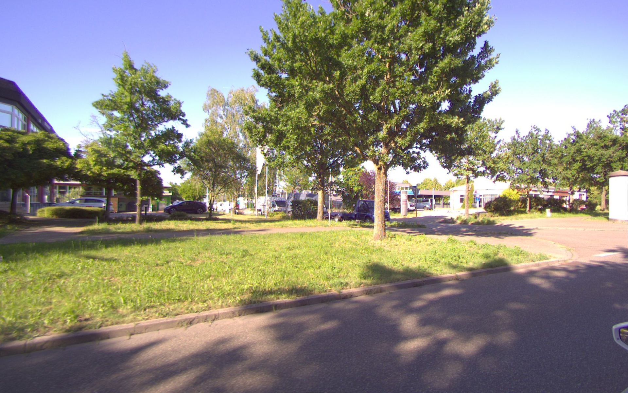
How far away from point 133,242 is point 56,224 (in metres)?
8.15

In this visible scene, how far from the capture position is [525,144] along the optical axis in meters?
35.0

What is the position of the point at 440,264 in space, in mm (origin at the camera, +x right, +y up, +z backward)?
(2854, -1454, -7417)

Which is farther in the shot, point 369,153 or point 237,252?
point 369,153

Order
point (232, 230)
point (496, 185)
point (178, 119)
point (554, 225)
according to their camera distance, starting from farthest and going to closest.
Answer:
point (496, 185) → point (554, 225) → point (178, 119) → point (232, 230)

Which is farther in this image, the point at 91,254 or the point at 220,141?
the point at 220,141

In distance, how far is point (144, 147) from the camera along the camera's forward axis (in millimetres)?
14880

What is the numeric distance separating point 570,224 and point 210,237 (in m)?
24.9

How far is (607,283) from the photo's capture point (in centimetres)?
624

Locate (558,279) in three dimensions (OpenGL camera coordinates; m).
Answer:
(5.00, -1.60, -6.64)

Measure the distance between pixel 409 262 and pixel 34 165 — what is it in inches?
647

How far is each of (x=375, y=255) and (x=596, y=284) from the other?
4.51 meters

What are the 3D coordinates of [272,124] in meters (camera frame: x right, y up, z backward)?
(-1.71, 2.81, -12.70)

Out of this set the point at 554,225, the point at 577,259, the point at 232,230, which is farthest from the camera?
the point at 554,225

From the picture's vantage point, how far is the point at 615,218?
89.1 ft

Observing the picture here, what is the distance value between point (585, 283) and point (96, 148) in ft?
63.3

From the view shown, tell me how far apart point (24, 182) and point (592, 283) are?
21950mm

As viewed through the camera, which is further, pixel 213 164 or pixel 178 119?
pixel 213 164

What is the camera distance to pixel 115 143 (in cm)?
1552

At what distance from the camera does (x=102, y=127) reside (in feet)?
51.1

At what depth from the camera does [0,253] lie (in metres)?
7.78

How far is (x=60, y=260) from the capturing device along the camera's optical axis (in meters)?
7.36

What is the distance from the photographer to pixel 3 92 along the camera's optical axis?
20.5 m
